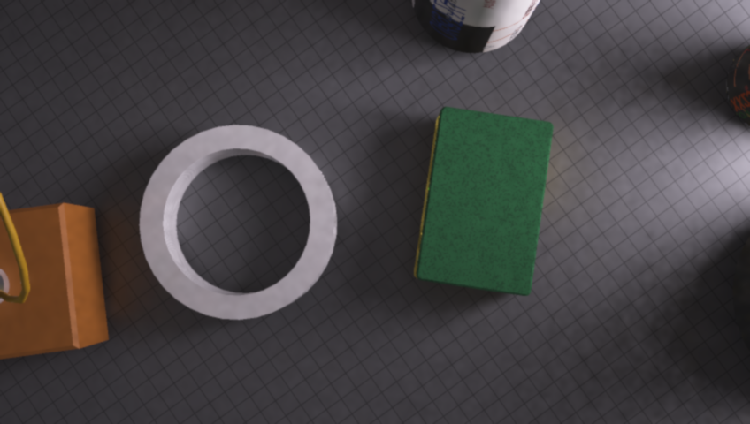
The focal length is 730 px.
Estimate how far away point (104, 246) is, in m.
0.401
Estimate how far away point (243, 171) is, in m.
0.403
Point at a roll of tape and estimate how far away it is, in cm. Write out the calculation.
Position in the image: (172, 193)
Edge pixels: (149, 265), (324, 178)
Apparent span = sqrt((324 - 149)^2 + (265 - 178)^2) = 195 px
True span: about 10.0 cm
Distance from the camera = focal length * true span / apparent span = 730 * 10.0 / 195 = 37.4 cm
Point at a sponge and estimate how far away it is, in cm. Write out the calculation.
Position in the image: (484, 200)
Edge pixels: (471, 287), (497, 114)
Apparent span = sqrt((497 - 471)^2 + (287 - 114)^2) = 175 px
True span: about 8.9 cm
Distance from the camera = focal length * true span / apparent span = 730 * 8.9 / 175 = 37.1 cm
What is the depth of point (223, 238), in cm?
40.1
